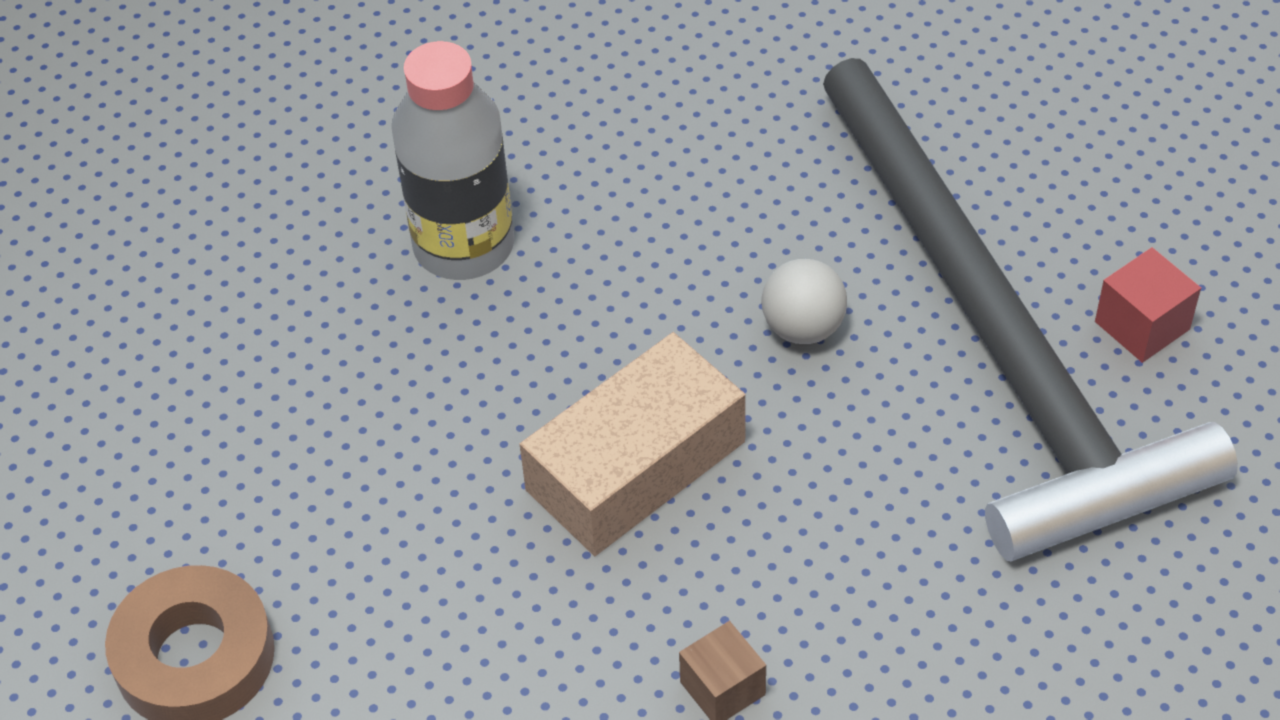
Q1. Hey, which is nearer the camera, the spot at column 503, row 287 or the cube at column 722, row 673?
A1. The cube at column 722, row 673

Q2. How far is the block at column 1147, row 304 from where the picture was taken? Give it in cm.
A2. 101.6cm

Q3. How much further from the camera does the spot at column 1201, row 49 appear to be than the spot at column 448, row 46? Give it in cm.
A3. 15.2cm

Q4. How far does the ball at column 804, row 301 lie from the point of view of this shot? Give it in cm.
A4. 101.8cm

Q5. Say whether the spot at column 457, row 614 sits closer to the lens than the spot at column 438, row 32 does. Answer yes or no.
A5. Yes

Q6. how far is it the spot at column 999, row 515 to the block at column 1147, row 304
Give it in cm.
A6. 13.3cm

Q7. I need the actual distance from the box at column 633, row 443 to the ball at column 804, row 301, not the on-screen one. Give it in cm.
A7. 11.1cm

